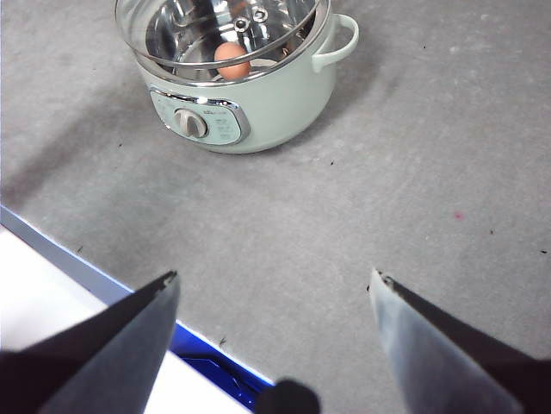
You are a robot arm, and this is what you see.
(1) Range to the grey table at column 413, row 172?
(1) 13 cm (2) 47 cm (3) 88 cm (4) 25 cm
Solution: 2
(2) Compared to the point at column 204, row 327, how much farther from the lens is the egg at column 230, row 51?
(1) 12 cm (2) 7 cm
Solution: 2
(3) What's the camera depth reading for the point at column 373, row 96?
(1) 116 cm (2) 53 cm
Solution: 2
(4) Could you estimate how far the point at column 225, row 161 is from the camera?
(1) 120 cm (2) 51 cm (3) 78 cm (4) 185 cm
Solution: 2
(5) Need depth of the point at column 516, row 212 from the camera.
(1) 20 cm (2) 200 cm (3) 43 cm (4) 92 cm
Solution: 3
